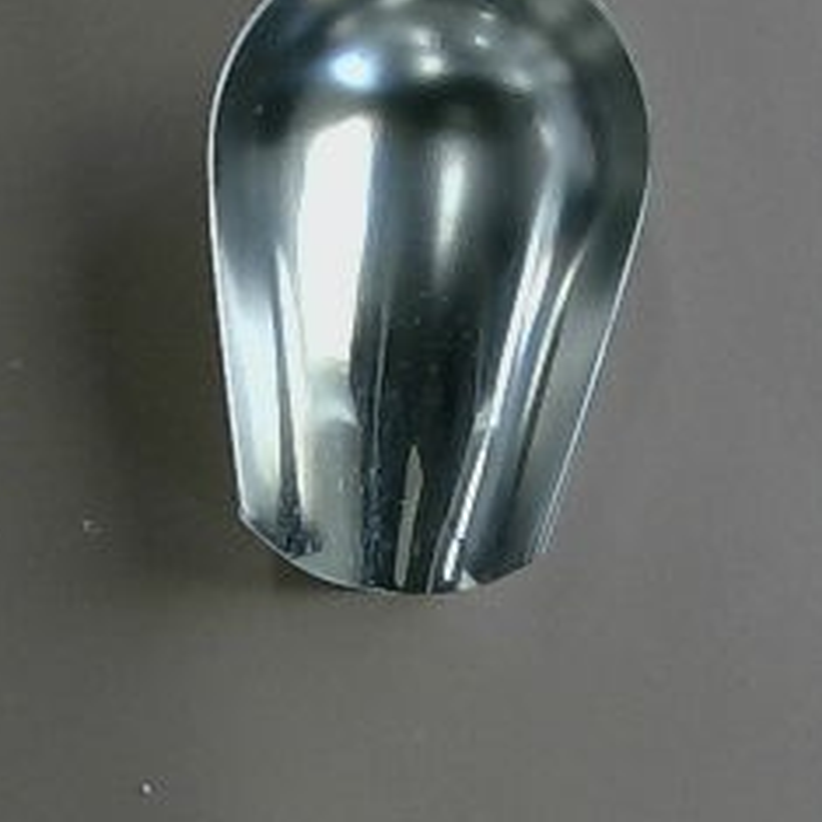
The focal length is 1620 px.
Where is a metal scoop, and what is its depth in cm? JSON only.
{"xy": [431, 110], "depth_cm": 36.9}
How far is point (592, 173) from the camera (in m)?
0.362
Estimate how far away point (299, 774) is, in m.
0.381
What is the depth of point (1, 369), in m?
0.390
